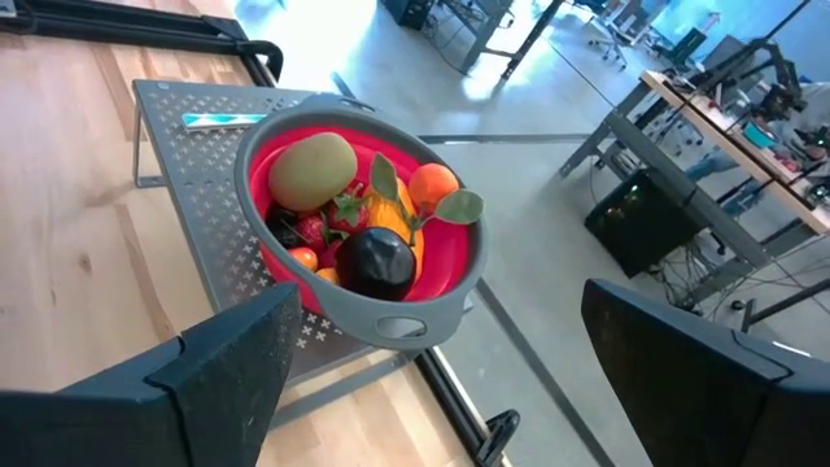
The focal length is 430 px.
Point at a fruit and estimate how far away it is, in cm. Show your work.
Position in the image: (313, 173)
Endpoints: (274, 197), (351, 145)
Apparent size = √((351 − 274)² + (197 − 145)²) = 93 px
True size ≈ 7.0 cm
Depth = focal length × true size / apparent size = 430 × 7.0 / 93 = 32.4 cm
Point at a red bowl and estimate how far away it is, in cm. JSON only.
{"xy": [445, 235], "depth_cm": 36.0}
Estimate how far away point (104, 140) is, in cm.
49.4
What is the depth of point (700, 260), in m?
2.476
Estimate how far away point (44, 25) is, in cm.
54.6
